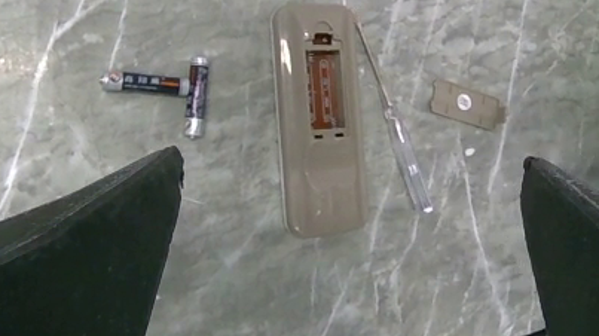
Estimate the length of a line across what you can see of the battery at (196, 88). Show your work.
Real span ≈ 4.3 cm
Opposite edges: (193, 137), (199, 57)
Span in pixels = √((199 - 193)² + (137 - 57)²) = 80 px
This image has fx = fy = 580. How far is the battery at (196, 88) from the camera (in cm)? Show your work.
Depth = focal length × real span / span in pixels = 580 × 4.3 / 80 = 31.2 cm
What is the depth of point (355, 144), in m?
0.338
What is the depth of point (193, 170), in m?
0.313
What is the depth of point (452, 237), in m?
0.387
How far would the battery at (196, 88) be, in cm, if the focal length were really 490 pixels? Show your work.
Depth = focal length × real span / span in pixels = 490 × 4.3 / 80 = 26.3 cm
